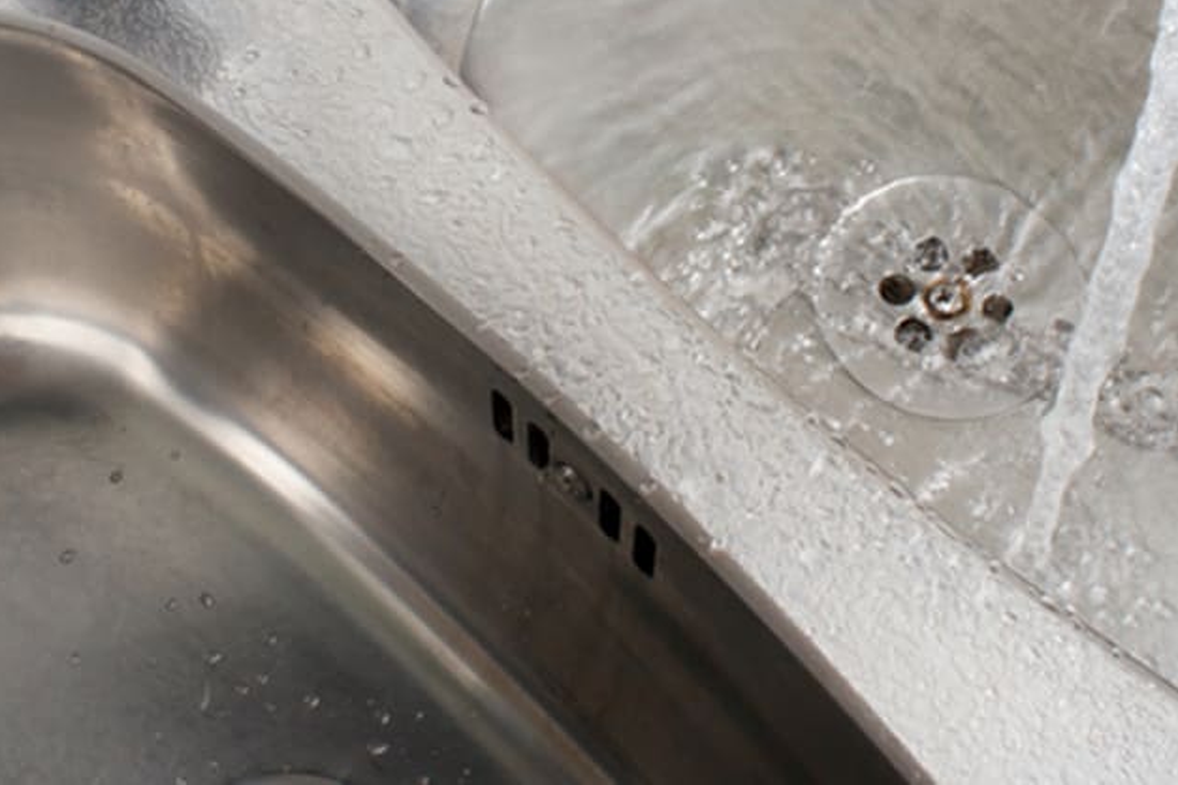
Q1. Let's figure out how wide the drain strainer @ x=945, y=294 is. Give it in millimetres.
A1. 63 mm.

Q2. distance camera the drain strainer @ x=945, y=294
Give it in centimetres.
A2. 72.2 cm.

